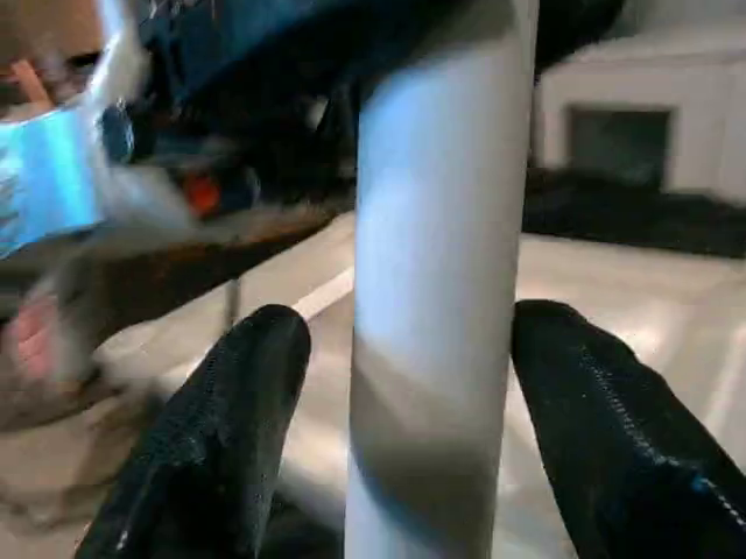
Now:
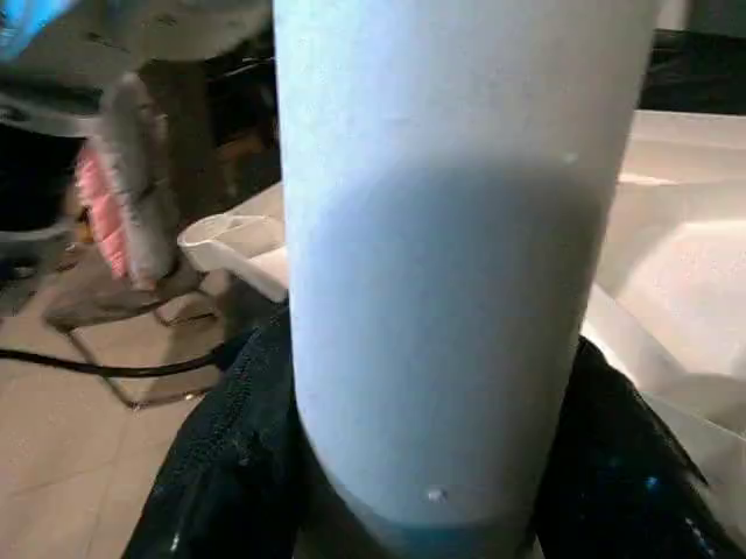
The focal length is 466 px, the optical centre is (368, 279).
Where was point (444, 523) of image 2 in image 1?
out of view
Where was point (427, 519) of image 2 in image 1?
out of view
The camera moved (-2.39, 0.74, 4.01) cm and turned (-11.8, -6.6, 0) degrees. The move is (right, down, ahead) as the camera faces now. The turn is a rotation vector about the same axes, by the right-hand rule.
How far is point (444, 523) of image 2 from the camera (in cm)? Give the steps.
In image 1: out of view, so can't triangulate
Depth by eye ~ 6.6 cm
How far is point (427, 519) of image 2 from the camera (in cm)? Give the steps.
In image 1: out of view, so can't triangulate
Depth by eye ~ 6.6 cm
